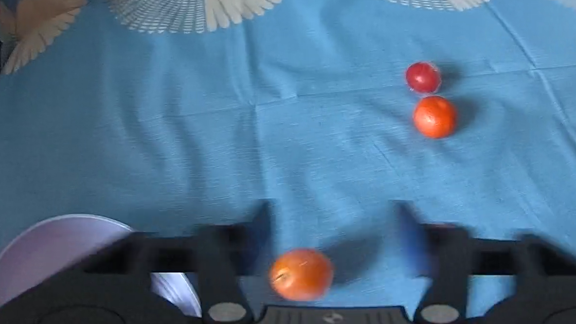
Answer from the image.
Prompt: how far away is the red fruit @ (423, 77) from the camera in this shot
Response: 13 inches

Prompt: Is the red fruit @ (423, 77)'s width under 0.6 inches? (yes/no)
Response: no

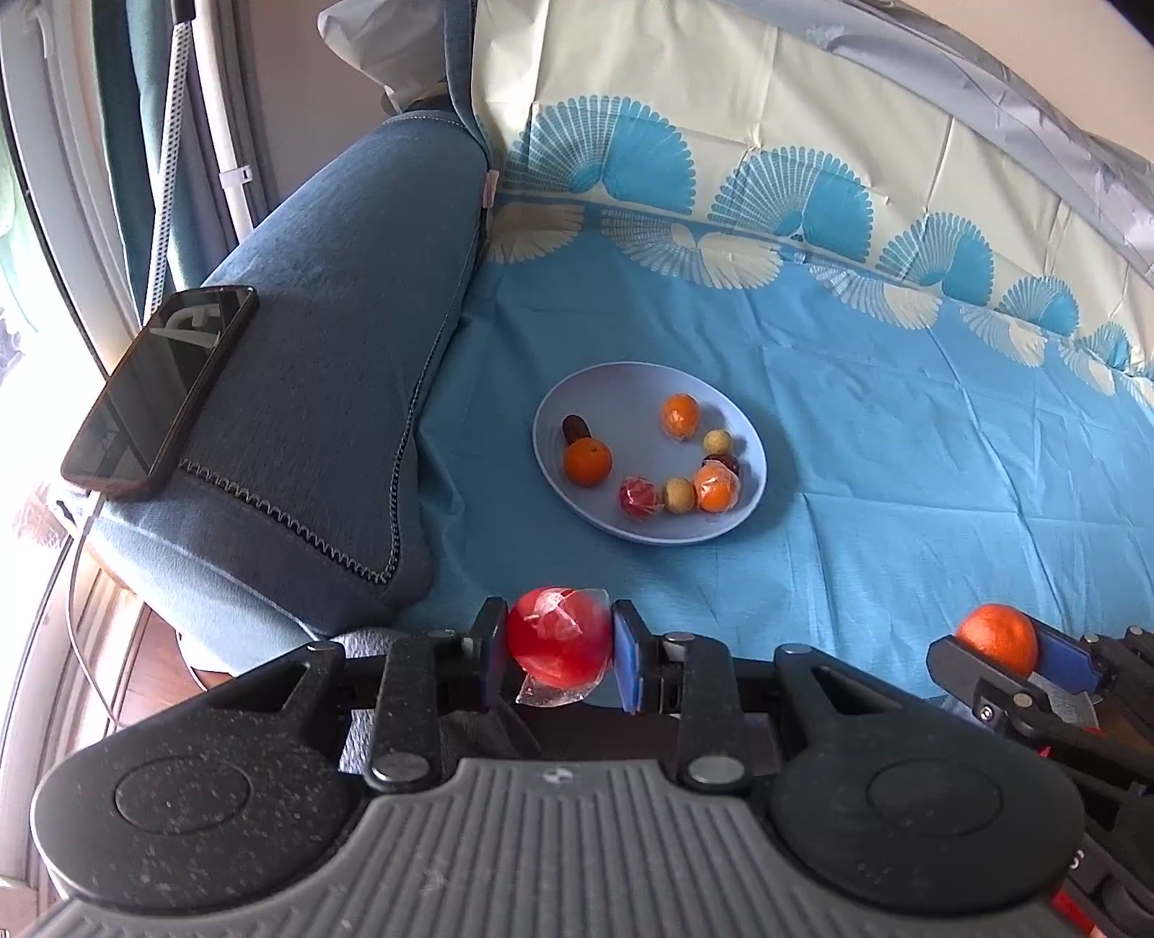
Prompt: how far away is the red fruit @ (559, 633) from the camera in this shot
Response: 5 inches

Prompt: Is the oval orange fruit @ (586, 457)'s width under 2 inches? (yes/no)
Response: yes

